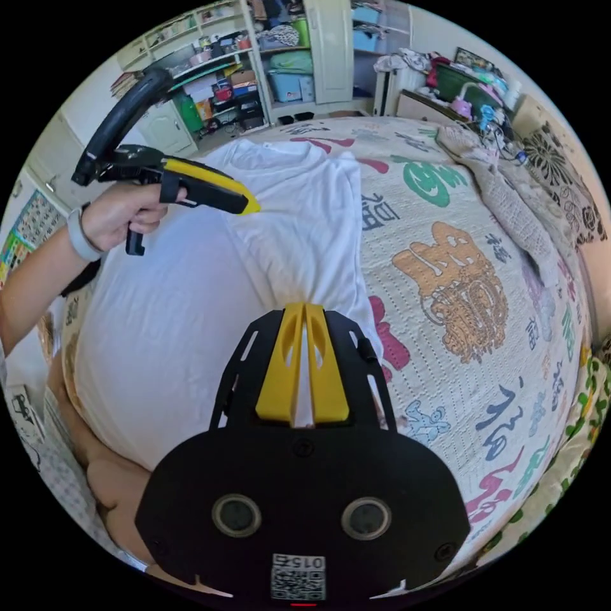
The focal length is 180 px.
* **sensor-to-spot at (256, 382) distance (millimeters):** 68
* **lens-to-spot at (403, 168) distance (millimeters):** 211
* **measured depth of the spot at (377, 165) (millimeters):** 221
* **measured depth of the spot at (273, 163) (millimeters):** 244
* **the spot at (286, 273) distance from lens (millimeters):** 178
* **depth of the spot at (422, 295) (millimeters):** 166
